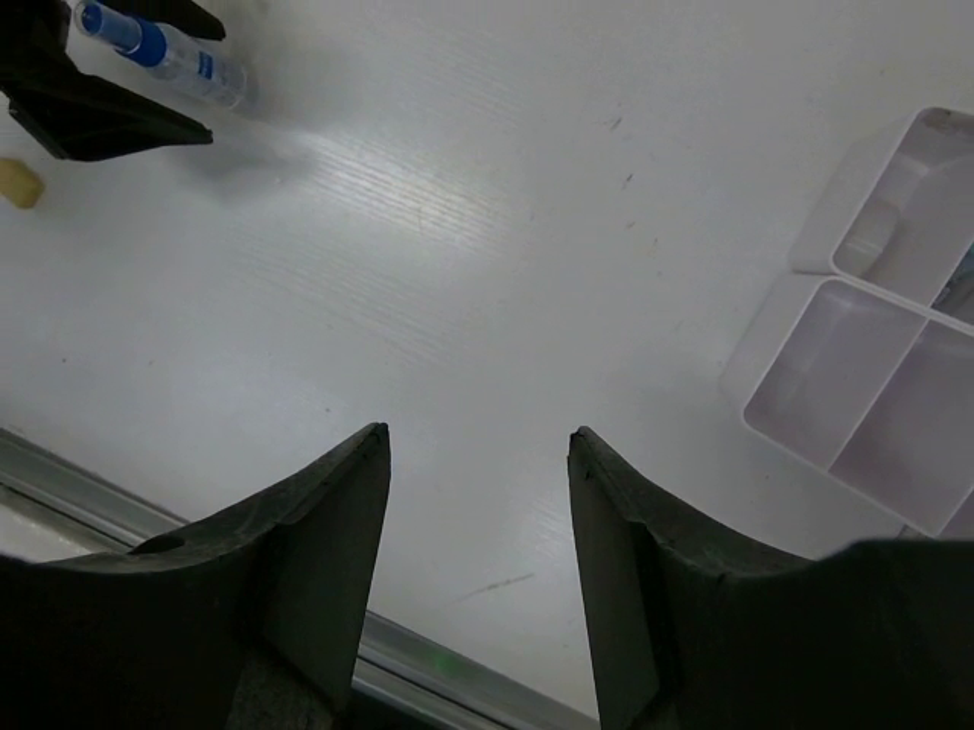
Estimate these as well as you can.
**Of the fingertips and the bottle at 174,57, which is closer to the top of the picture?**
the bottle at 174,57

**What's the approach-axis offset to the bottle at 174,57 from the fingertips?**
about 26.2 centimeters

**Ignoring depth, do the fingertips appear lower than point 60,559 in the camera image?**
no

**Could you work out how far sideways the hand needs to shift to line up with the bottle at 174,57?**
left 17.9 centimeters

